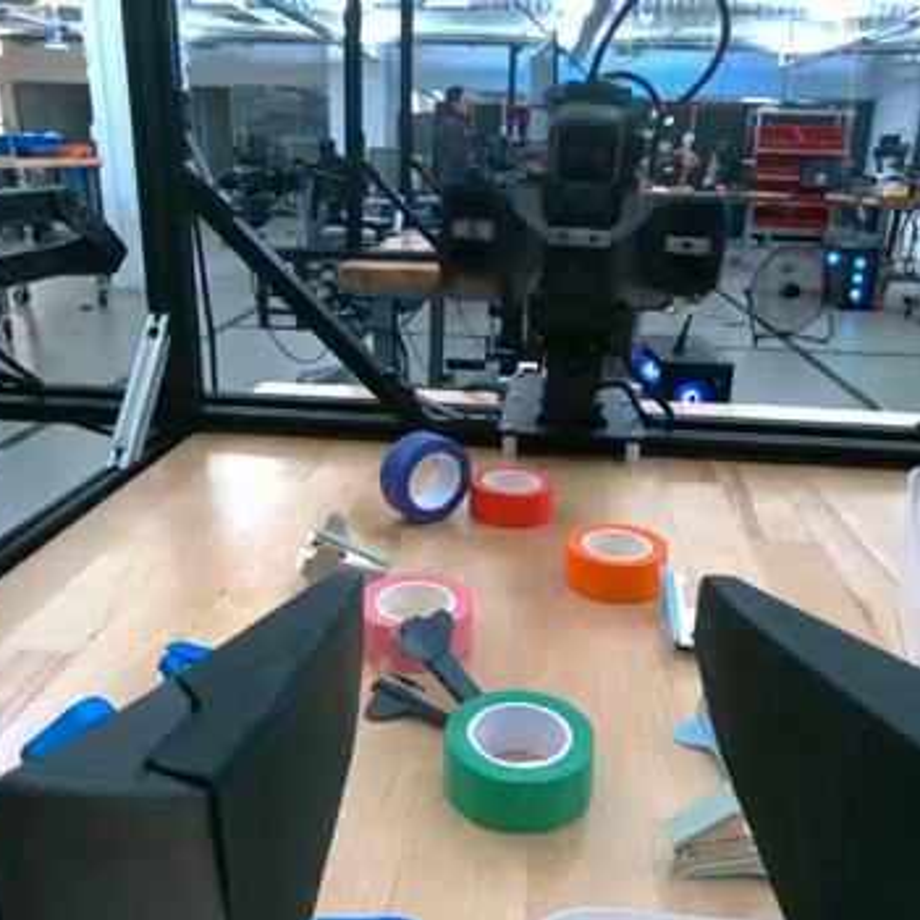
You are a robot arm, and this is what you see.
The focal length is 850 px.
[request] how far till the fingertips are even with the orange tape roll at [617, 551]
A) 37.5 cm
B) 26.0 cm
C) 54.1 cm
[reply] A
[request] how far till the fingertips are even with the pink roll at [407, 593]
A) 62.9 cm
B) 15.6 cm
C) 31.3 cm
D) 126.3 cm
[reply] C
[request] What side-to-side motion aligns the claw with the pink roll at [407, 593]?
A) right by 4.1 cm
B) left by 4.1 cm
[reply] B
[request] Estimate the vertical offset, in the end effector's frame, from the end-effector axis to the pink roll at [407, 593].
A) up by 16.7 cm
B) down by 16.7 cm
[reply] B
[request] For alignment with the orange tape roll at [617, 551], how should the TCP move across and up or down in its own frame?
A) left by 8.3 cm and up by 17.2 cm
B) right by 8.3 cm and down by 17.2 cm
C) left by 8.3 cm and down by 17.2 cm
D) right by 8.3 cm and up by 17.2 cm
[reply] B
